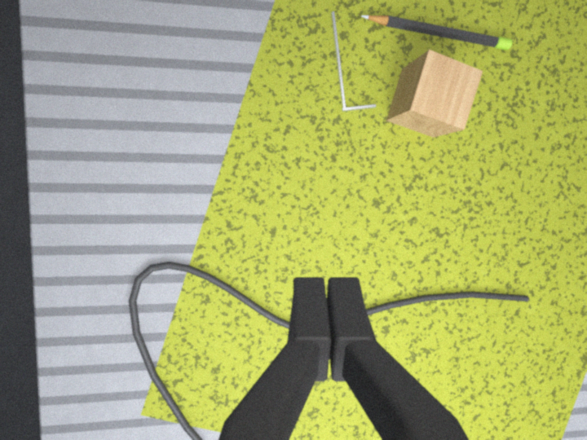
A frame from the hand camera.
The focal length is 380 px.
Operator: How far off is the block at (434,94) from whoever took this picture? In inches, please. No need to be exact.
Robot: 10
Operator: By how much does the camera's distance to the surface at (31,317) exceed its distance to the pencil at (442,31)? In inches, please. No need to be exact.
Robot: 27
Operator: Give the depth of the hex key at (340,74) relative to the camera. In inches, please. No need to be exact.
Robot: 11
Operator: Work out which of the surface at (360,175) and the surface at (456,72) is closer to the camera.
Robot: surface at (456,72)
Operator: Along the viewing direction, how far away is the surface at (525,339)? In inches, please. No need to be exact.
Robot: 13
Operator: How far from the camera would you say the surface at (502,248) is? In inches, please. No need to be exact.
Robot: 13
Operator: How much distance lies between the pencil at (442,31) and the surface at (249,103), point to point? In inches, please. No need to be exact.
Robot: 6
